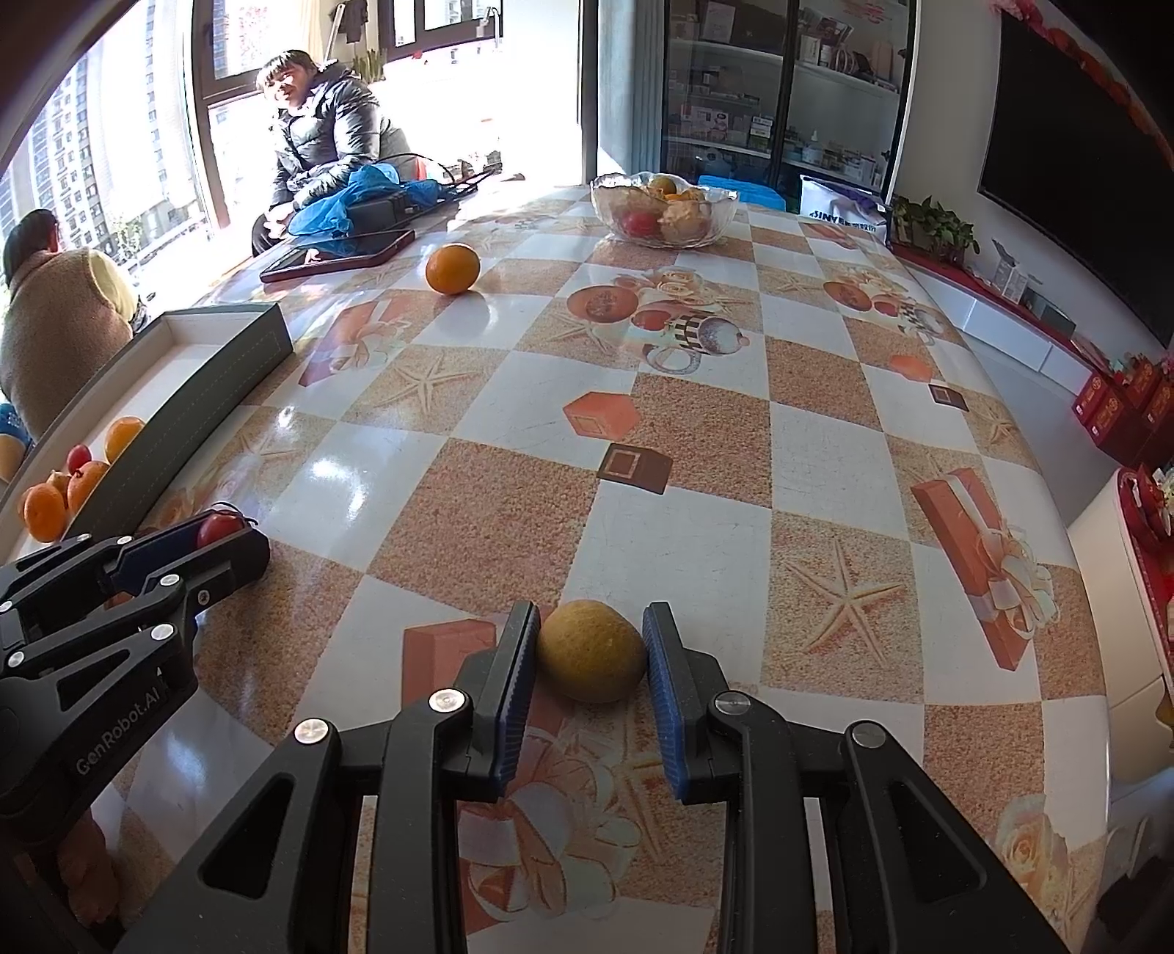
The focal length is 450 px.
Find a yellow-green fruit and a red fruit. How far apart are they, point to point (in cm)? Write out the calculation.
Yellow-green fruit: at (593, 657), depth ≈ 10.3 cm
Red fruit: at (218, 525), depth ≈ 12.1 cm
Difference in the image plane ≈ 13.7 cm
Depth difference = 12.1 - 10.3 = 1.8 cm
Distance = √(difference in the image plane² + depth difference²) = √(13.7² + 1.8²) = 13.8 cm
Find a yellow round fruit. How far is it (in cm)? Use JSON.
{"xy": [454, 266], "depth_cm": 24.2}
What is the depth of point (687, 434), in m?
0.177
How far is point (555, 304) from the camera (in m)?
0.247
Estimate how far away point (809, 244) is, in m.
0.363
